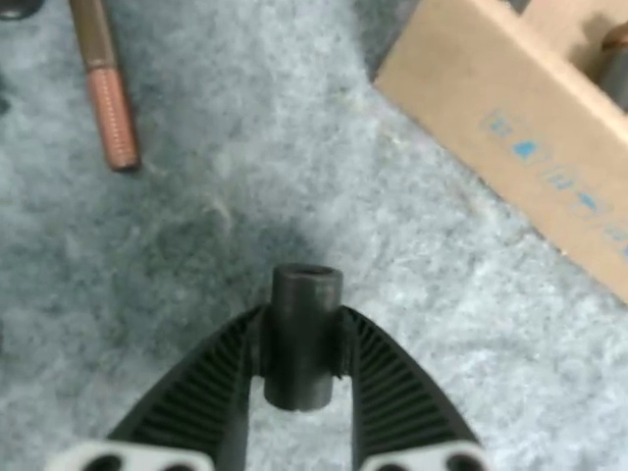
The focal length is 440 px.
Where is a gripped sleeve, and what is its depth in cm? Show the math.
Location: (303, 334)
Opposite edges: (302, 264), (302, 411)
Span in the image = 411 − 264 = 147 px
Physical span ≈ 3.6 cm
Distance from the camera = focal length × physical span / span in the image = 440 × 3.6 / 147 = 10.8 cm
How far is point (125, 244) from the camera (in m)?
0.12
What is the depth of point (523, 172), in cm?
13.0
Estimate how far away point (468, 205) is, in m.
0.14
